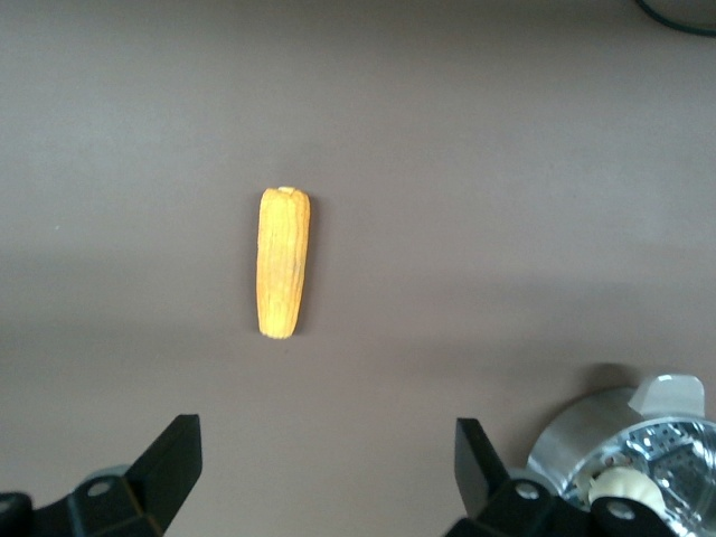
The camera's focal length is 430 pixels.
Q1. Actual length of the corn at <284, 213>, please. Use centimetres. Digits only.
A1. 15.5

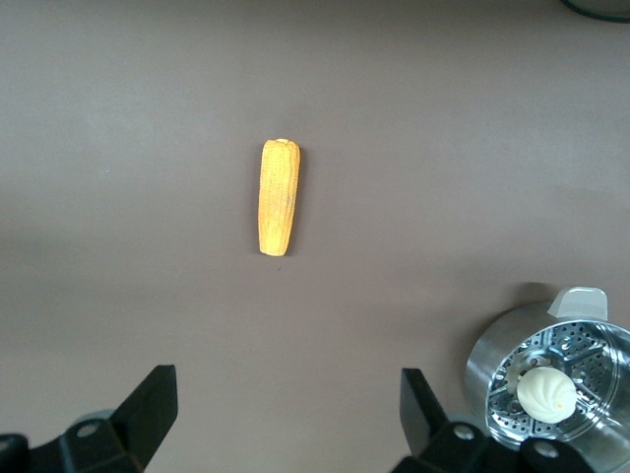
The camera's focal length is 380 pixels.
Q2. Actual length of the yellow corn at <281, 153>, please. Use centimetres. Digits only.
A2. 15.2

